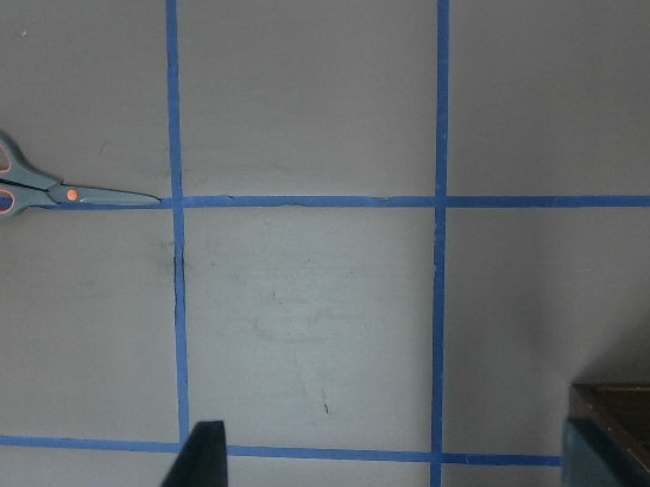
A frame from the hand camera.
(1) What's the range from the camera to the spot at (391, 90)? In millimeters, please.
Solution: About 481 mm from the camera.
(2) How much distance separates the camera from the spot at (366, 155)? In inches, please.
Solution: I'd say 19 in.
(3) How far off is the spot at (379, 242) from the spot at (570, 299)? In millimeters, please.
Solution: It comes to 178 mm.
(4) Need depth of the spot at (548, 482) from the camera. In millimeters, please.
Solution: 503 mm from the camera.
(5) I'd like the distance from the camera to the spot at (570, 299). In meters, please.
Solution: 0.48 m.
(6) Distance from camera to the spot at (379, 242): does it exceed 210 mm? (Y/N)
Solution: Y
